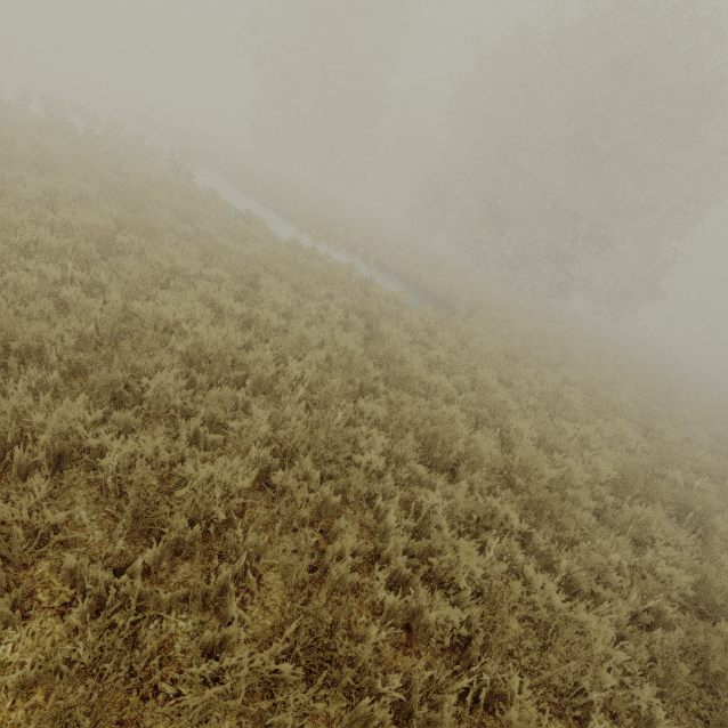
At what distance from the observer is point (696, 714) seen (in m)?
3.59

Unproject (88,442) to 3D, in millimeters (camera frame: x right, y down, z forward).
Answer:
(-2346, 666, 3110)

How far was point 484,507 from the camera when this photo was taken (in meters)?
4.72

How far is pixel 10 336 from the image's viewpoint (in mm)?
3712

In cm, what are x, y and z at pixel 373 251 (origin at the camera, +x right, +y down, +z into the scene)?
(45, -516, 1678)

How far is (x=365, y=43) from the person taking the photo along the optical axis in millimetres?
31768

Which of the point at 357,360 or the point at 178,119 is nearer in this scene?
the point at 357,360

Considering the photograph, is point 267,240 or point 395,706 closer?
point 395,706

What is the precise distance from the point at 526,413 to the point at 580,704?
546 centimetres

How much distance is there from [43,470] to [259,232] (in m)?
9.68

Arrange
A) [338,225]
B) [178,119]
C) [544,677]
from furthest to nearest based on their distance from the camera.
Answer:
[178,119] > [338,225] > [544,677]

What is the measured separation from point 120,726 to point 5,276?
505cm

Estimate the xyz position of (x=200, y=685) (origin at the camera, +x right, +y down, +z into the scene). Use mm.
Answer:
(-996, 1955, 2223)

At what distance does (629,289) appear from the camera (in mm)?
27556

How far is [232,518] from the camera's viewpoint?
10.8 feet

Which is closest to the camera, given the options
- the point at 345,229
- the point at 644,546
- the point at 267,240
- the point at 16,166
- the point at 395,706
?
the point at 395,706

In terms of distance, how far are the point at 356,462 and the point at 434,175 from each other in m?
33.6

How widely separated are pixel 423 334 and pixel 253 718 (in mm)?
8033

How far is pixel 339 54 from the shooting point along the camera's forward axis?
2864 cm

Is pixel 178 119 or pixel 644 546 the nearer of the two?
pixel 644 546

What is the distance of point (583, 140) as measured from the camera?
1853 centimetres
